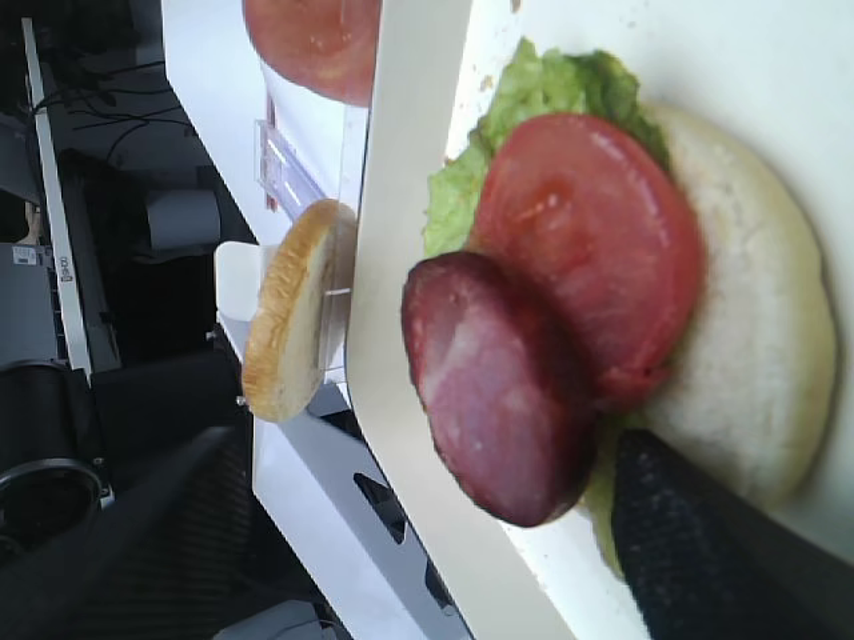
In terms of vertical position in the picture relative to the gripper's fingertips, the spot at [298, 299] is further up.
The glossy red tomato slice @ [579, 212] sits 5.6 cm from the gripper's fingertips.
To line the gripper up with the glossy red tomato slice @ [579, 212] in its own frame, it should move 2.7 cm to the right and 4.6 cm up.
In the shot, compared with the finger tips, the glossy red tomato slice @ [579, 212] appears higher.
